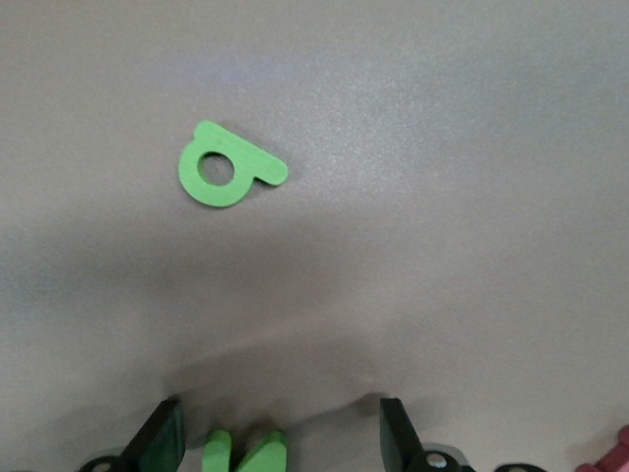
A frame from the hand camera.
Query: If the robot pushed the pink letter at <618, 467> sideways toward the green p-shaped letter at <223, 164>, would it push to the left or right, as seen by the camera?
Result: Left
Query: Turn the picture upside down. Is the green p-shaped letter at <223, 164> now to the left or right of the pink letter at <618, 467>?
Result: Right
